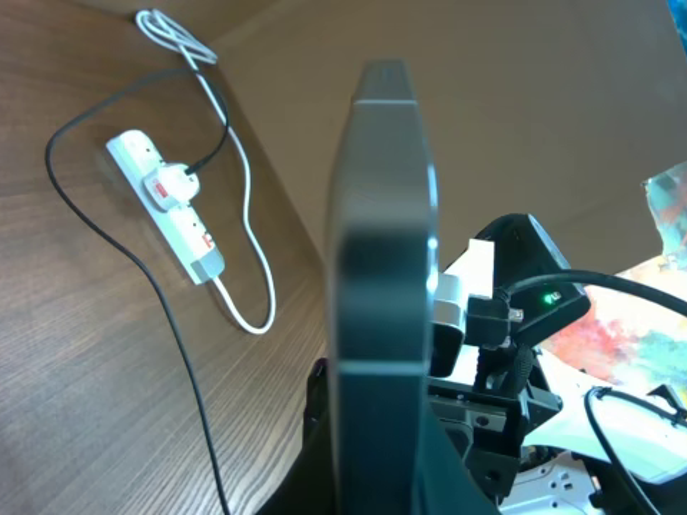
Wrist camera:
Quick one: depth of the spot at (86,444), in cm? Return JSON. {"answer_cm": 39.6}
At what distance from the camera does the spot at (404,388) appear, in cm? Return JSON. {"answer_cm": 5.5}
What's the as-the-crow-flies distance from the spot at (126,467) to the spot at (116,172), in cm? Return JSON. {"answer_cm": 32.7}
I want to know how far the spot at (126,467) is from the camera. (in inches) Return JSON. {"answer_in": 16.5}
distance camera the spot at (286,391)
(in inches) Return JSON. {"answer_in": 27.2}
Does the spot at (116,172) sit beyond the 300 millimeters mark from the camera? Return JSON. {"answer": true}
